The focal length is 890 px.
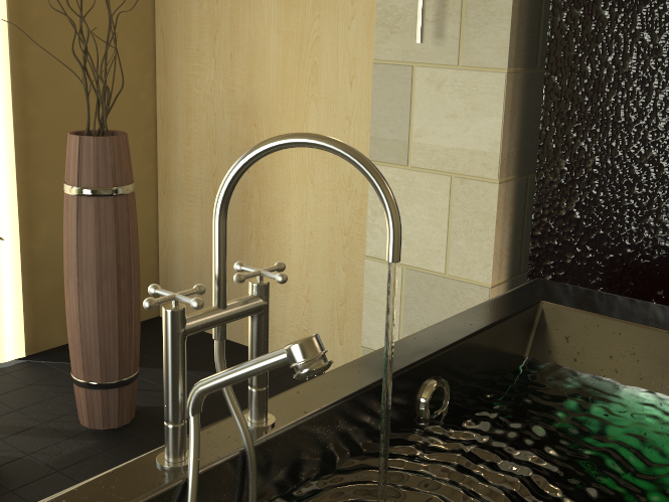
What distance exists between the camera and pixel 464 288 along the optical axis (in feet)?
8.69

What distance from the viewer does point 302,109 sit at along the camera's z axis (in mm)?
3349

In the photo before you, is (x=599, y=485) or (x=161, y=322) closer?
(x=599, y=485)

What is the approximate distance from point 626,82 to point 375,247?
94cm

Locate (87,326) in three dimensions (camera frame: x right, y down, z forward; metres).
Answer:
(-0.79, 0.24, 2.88)

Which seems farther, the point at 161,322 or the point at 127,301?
the point at 161,322

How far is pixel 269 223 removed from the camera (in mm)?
3565

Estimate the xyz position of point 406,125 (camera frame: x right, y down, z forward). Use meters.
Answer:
(0.22, -0.38, 2.67)

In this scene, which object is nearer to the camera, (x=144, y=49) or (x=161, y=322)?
(x=144, y=49)

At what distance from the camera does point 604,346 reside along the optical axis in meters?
1.90

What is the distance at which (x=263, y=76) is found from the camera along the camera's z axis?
11.3ft

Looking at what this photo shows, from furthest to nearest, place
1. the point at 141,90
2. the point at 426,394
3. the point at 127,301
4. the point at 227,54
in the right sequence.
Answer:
the point at 141,90 → the point at 227,54 → the point at 127,301 → the point at 426,394

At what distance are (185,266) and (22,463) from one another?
1.34 meters

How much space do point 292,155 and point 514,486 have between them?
7.13 ft

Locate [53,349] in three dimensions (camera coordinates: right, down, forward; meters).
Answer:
(-1.14, 0.40, 3.67)

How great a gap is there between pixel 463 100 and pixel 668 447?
1254 mm

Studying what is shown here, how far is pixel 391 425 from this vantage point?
1598mm

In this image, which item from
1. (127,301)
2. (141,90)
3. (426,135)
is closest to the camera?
(426,135)

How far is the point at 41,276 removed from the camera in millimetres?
3583

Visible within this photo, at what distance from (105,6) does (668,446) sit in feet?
9.28

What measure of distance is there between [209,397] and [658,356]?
1840 mm

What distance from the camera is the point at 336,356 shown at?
3.46 metres

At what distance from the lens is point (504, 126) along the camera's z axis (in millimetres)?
2476
